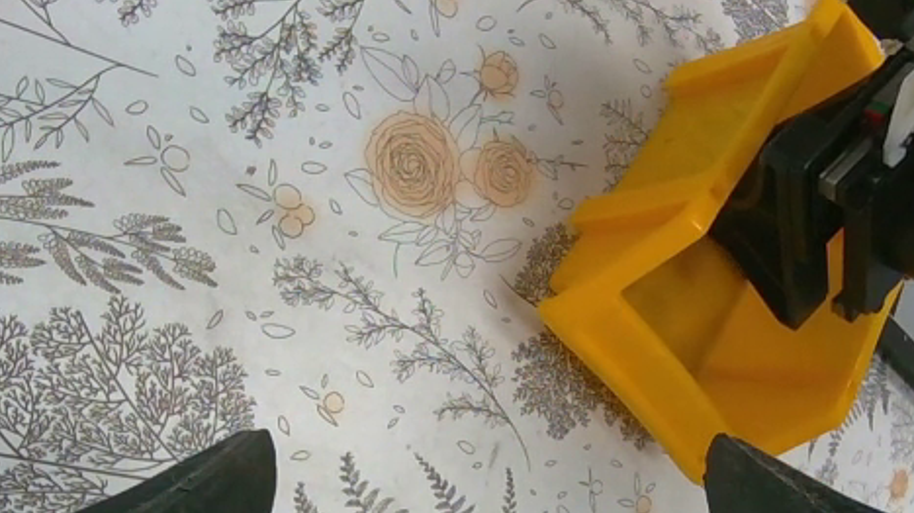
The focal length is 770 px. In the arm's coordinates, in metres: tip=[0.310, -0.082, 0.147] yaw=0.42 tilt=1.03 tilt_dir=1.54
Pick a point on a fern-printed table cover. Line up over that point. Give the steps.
Fern-printed table cover: at (245, 151)
Spot straight below the gripper: (259, 415)
Error right in the picture ≈ -0.006 m
Error up in the picture ≈ 0.087 m
Picture right, in the arm's axes = (cos(yaw), sin(yaw)) = (cos(0.42), sin(0.42)) = (0.913, 0.408)
Picture up, in the arm's axes = (-sin(yaw), cos(yaw)) = (-0.408, 0.913)
Move = error right · picture right + error up · picture up = -0.006 · (0.913, 0.408) + 0.087 · (-0.408, 0.913) = (-0.041, 0.077) m
Goal = tip + move = (0.310, -0.082) + (-0.041, 0.077) = (0.269, -0.005) m
Distance to move = √((-0.041)² + 0.077²) = 0.087 m
Lined up to begin with (within 0.02 m)? 0.087 ≥ 0.02, so no
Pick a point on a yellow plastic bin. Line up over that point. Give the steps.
Yellow plastic bin: at (619, 279)
Spot straight below the gripper: (259, 415)
Error right in the picture ≈ 0.112 m
Error up in the picture ≈ 0.050 m
Picture right, in the arm's axes = (cos(yaw), sin(yaw)) = (cos(0.42), sin(0.42)) = (0.913, 0.408)
Picture up, in the arm's axes = (-sin(yaw), cos(yaw)) = (-0.408, 0.913)
Move = error right · picture right + error up · picture up = 0.112 · (0.913, 0.408) + 0.050 · (-0.408, 0.913) = (0.082, 0.091) m
Goal = tip + move = (0.310, -0.082) + (0.082, 0.091) = (0.392, 0.009) m
Distance to move = √(0.082² + 0.091²) = 0.122 m
Lined up to begin with (within 0.02 m)? 0.122 ≥ 0.02, so no
